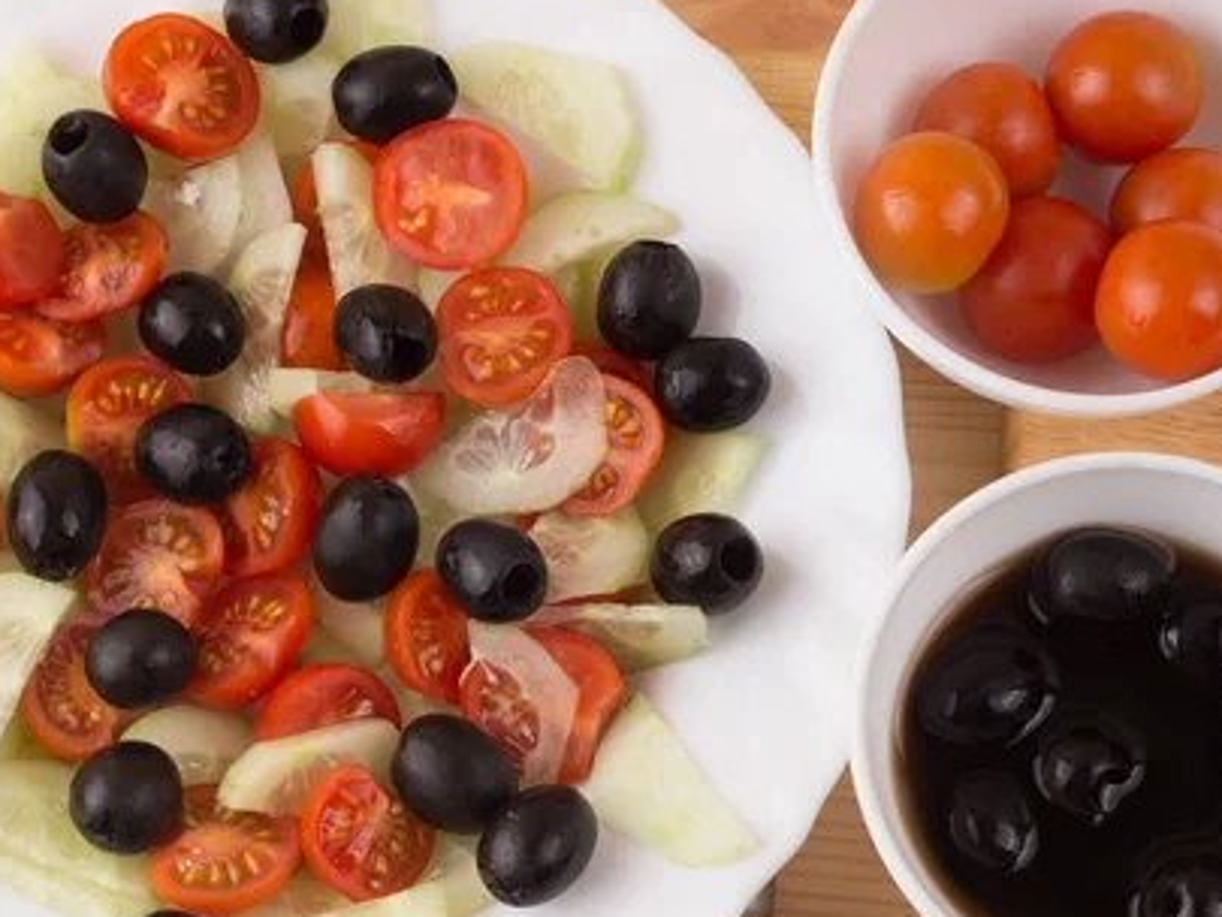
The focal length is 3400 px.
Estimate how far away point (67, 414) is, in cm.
63.3
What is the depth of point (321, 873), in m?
0.616
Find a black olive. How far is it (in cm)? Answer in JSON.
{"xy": [985, 689], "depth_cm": 56.2}
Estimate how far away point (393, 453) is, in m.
0.627
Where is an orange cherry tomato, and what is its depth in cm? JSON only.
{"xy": [1039, 282], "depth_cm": 61.8}
